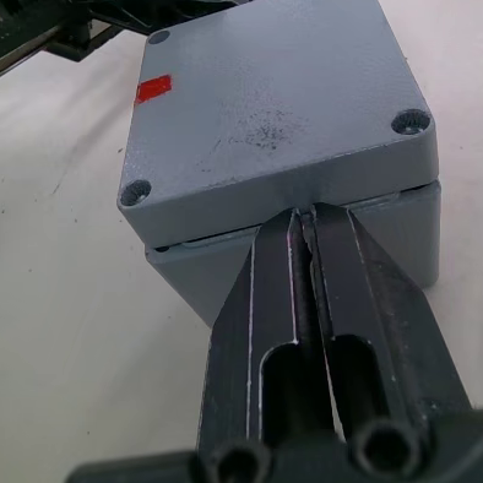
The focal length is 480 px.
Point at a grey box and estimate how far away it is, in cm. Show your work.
Position in the image: (286, 102)
Endpoints: (122, 175), (431, 121)
Span in pixels = √((431 - 122)² + (175 - 121)²) = 314 px
Physical span ≈ 6.6 cm
Depth = focal length × physical span / span in pixels = 480 × 6.6 / 314 = 10.1 cm
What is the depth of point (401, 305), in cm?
6.7
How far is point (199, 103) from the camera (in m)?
0.116
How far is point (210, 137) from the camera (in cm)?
10.6
